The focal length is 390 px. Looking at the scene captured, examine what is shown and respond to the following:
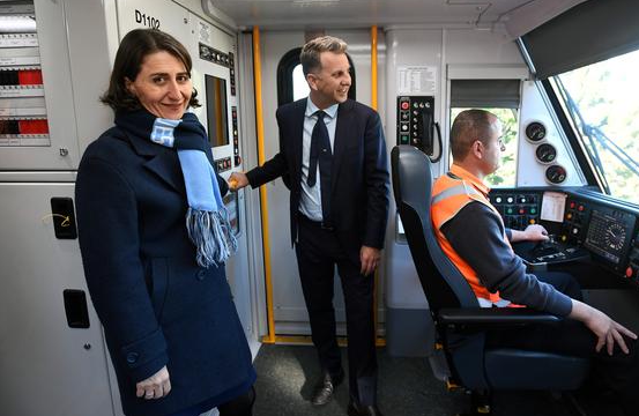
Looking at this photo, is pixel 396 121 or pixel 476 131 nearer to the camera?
pixel 476 131

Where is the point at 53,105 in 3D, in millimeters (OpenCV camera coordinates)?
(-940, -364, 1430)

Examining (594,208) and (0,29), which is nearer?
(0,29)

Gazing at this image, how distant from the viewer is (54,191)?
148cm

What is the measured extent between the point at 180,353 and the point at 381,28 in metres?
2.19

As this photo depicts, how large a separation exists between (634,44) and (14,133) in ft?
8.31

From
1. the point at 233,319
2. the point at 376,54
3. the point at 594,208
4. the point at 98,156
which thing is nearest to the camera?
the point at 98,156

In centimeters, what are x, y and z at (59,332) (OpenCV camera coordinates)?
(-101, 48, 160)

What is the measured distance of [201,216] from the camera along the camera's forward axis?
3.85ft

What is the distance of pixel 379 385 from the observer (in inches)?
93.5

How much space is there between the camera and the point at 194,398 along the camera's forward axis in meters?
1.23

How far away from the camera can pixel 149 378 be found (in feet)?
3.61

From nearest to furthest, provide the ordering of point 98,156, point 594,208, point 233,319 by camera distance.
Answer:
1. point 98,156
2. point 233,319
3. point 594,208

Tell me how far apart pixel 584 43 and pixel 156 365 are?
90.9 inches

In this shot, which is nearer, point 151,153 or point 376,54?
point 151,153

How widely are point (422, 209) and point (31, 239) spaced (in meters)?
1.47

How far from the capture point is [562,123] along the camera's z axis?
2.42m

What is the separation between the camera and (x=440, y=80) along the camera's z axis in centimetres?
238

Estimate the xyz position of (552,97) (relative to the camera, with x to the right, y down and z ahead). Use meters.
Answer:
(1.46, -0.69, 2.39)

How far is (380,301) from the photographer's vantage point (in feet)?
9.36

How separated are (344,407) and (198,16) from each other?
7.27 feet

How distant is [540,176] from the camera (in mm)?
2486

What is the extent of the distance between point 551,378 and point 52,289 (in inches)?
75.0
